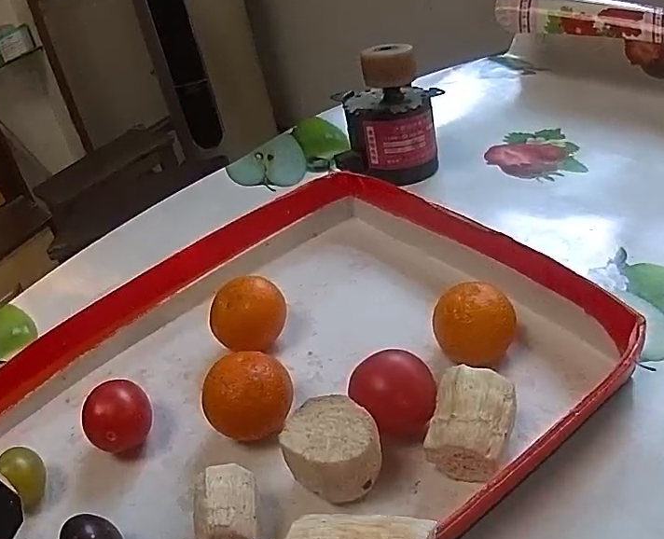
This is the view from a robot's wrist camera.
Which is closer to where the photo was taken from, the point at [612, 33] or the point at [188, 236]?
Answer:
The point at [188, 236], I think.
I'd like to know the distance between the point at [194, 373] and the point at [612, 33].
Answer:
Looks like 0.441 m.
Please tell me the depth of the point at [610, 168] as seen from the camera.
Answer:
0.362 m from the camera.
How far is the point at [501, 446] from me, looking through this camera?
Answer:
Approximately 0.180 m.
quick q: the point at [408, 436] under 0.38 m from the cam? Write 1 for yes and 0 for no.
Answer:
1
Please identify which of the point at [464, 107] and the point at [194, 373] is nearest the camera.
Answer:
Going with the point at [194, 373].
